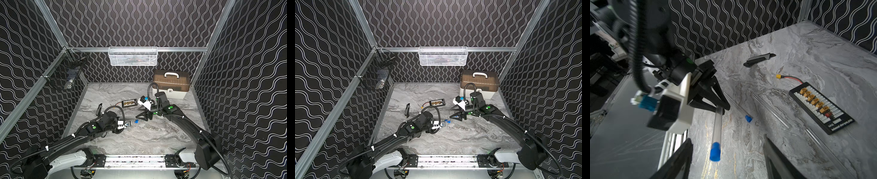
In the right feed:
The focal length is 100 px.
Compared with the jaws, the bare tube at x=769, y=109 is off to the right.
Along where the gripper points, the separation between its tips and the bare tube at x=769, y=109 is 0.200 meters.
